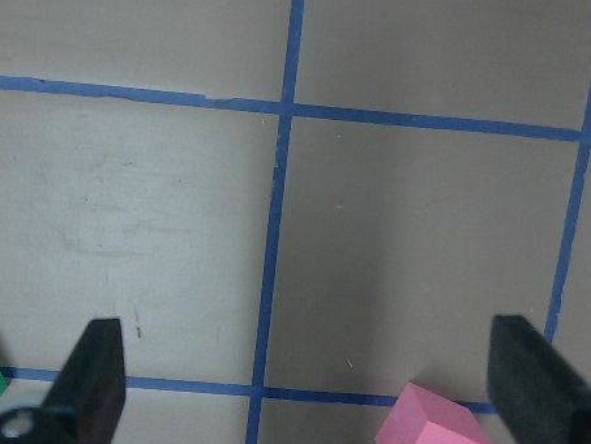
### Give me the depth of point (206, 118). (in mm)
462 millimeters.

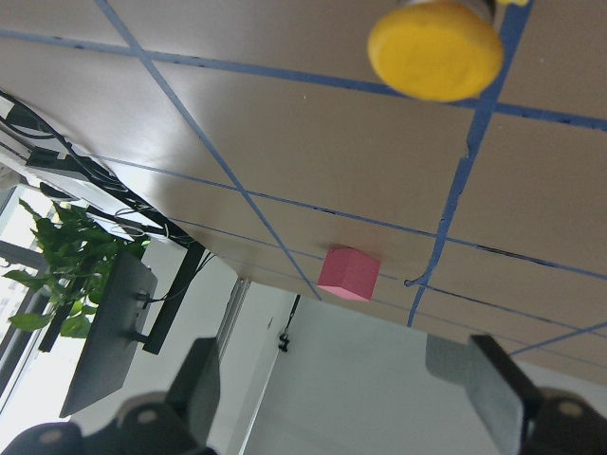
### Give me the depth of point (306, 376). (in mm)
2372 millimeters.

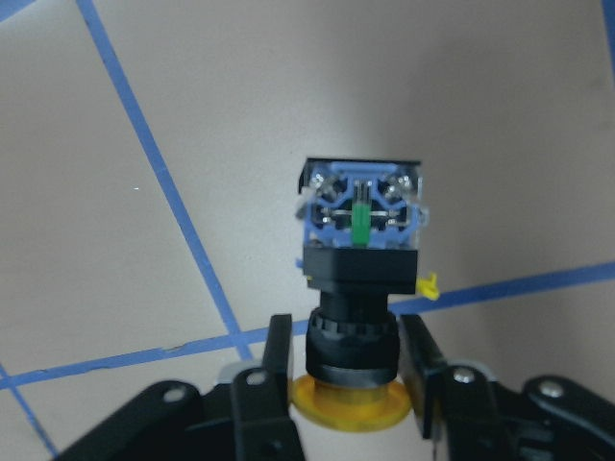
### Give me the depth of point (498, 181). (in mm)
219 millimeters.

